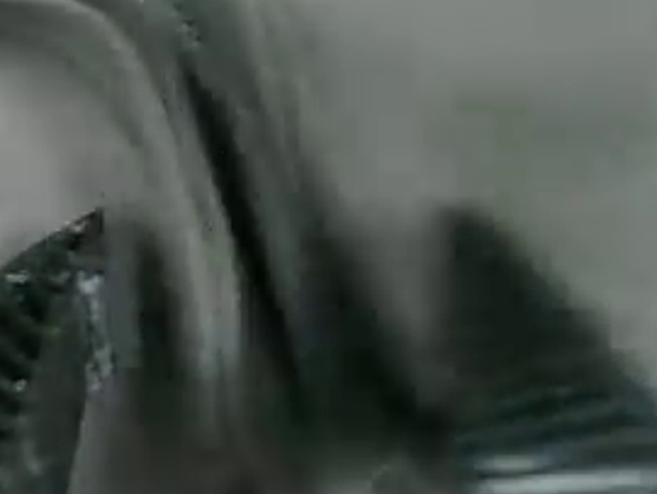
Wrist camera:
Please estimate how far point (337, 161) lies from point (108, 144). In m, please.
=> Estimated: 0.032 metres.
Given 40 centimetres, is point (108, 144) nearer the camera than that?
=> yes
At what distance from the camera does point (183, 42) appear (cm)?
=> 14.8 centimetres or so.
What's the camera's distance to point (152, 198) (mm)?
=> The camera is 154 millimetres from point (152, 198).
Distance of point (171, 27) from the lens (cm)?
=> Depth: 14.6 centimetres.
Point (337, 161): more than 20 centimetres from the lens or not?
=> no
